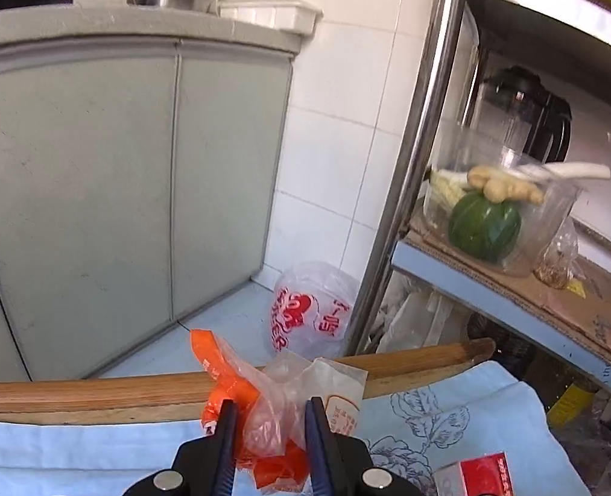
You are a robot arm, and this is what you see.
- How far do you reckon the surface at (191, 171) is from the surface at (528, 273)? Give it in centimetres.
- 66.9cm
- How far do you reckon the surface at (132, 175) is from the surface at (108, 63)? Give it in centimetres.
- 22.5cm
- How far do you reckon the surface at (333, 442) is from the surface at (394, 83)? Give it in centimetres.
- 87.3cm
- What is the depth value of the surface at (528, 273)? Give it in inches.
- 18.4in
